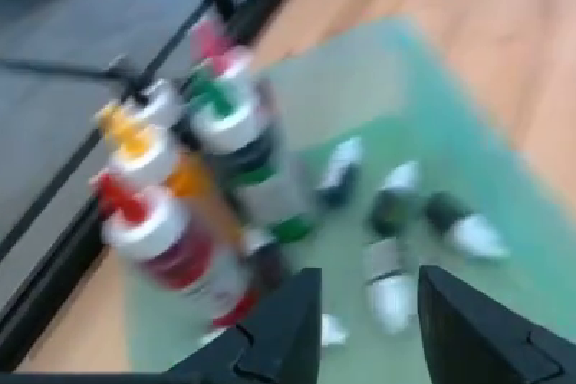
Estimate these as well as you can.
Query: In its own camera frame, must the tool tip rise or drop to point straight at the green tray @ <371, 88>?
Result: up
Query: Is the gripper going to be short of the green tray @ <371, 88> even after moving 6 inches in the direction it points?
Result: yes
